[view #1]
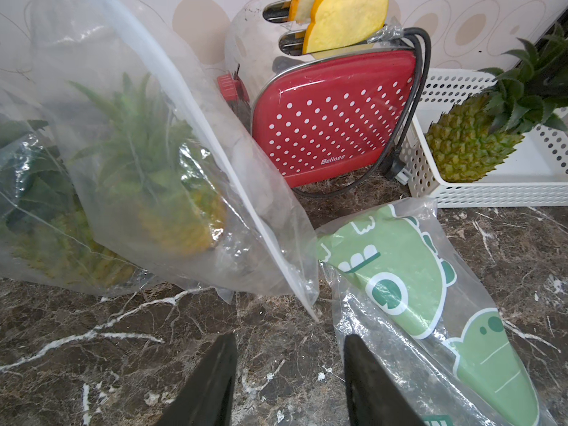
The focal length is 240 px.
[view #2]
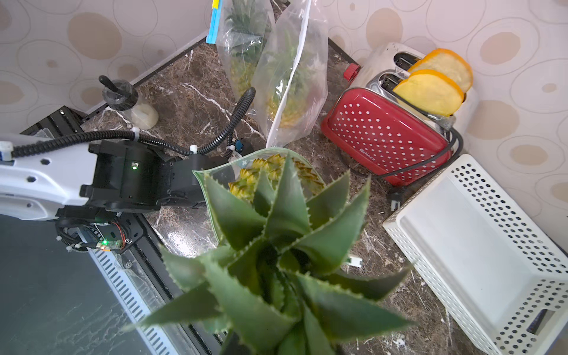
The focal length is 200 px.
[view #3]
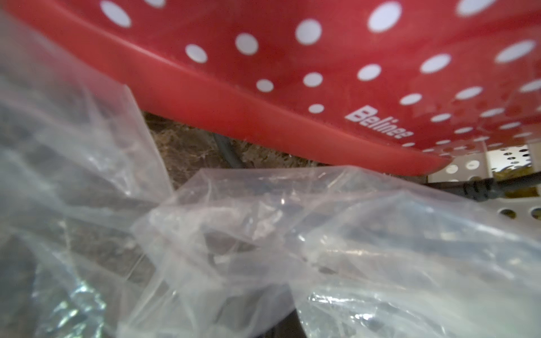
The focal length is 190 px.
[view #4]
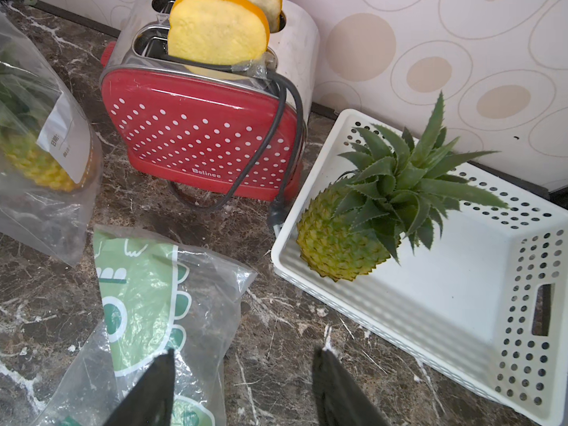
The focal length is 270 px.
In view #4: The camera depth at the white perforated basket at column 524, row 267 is 17.3 inches.
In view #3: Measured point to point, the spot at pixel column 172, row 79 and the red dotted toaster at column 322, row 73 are 1.9 inches apart.
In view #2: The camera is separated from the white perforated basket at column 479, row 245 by 19.6 inches.
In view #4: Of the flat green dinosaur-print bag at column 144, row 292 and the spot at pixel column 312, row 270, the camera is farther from the spot at pixel column 312, row 270.
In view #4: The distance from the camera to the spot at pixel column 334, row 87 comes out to 20.3 inches.
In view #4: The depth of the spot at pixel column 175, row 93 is 10.2 inches.
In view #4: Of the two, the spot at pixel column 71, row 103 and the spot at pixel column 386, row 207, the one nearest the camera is the spot at pixel column 386, row 207.
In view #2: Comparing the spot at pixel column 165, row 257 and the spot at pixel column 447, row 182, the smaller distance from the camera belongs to the spot at pixel column 165, row 257.
